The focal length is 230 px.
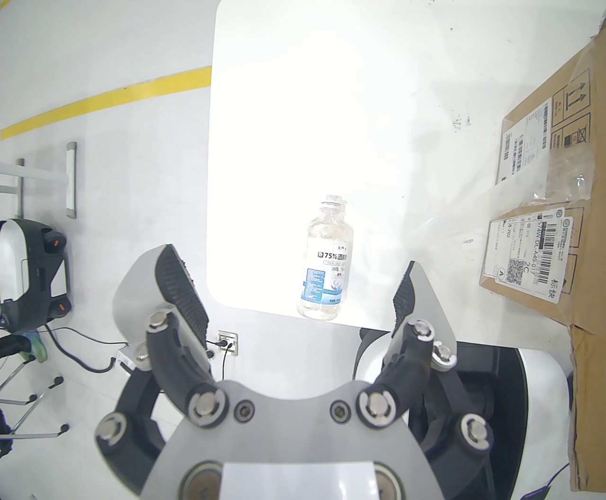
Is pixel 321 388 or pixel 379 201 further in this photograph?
pixel 321 388

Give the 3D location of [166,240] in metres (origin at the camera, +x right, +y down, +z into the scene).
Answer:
(-0.677, -0.061, 1.182)

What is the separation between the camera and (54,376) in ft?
5.110

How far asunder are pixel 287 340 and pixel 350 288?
0.768 m

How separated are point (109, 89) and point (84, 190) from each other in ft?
2.028

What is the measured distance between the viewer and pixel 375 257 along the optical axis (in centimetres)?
35.2

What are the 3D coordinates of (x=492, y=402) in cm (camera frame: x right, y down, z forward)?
(60.0, 45.6, 63.5)

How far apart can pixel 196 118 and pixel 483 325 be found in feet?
4.347

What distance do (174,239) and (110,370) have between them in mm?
1010

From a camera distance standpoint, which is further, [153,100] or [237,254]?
[153,100]

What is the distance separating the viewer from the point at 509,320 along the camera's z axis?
1.009 ft

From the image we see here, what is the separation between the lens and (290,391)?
1.053 metres

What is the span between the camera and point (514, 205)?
0.933ft

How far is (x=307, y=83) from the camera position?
357 millimetres

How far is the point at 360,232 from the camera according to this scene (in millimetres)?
355

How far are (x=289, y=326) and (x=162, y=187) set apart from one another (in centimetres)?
96.2

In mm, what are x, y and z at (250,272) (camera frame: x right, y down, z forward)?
(-81, 37, 410)

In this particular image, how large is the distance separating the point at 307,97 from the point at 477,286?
389mm

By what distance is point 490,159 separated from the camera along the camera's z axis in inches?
11.78

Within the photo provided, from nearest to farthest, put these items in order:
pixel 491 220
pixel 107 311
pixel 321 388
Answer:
pixel 491 220
pixel 321 388
pixel 107 311

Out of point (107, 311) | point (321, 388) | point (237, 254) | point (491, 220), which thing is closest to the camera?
point (491, 220)

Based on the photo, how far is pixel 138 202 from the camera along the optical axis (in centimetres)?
121.4

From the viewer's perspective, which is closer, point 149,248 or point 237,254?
point 237,254
